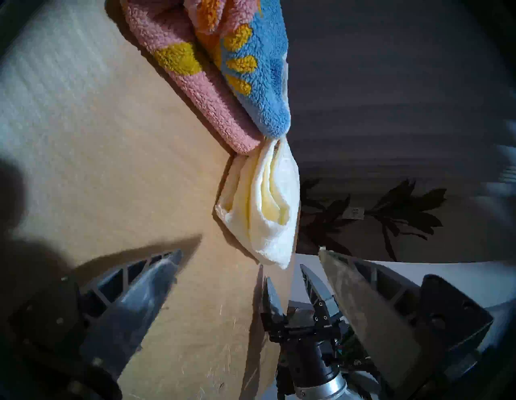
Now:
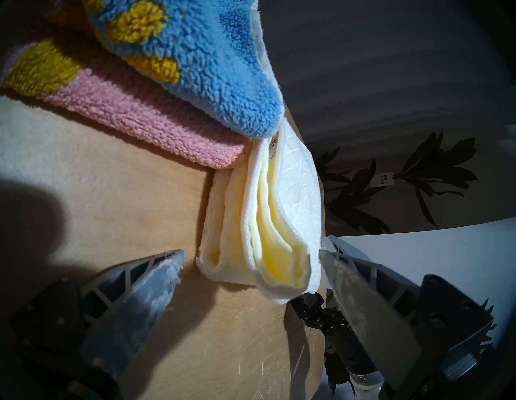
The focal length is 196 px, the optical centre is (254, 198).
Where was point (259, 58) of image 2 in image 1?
[282, 92]
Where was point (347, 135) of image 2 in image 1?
[330, 169]
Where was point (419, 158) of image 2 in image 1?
[390, 199]
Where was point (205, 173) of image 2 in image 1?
[229, 155]
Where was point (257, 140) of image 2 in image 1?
[269, 140]
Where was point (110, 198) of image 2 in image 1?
[186, 146]
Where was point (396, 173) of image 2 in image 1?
[367, 209]
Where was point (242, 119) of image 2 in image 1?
[269, 123]
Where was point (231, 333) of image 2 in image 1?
[222, 274]
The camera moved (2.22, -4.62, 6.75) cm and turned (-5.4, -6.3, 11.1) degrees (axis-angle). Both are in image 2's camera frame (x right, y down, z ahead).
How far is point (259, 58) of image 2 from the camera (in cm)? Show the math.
Match in image 1: (282, 92)
Lens distortion: too large to triangulate
Depth by eye: about 10.5 cm
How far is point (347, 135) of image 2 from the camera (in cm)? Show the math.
Match in image 1: (330, 169)
Lens distortion: small
Corrected for the turn = (330, 169) rotated by (5.4, 6.3, -11.1) degrees = (348, 130)
Parallax in y = 130 - 135 = -5 px, too small to triangulate
Depth by eye: about 110.9 cm
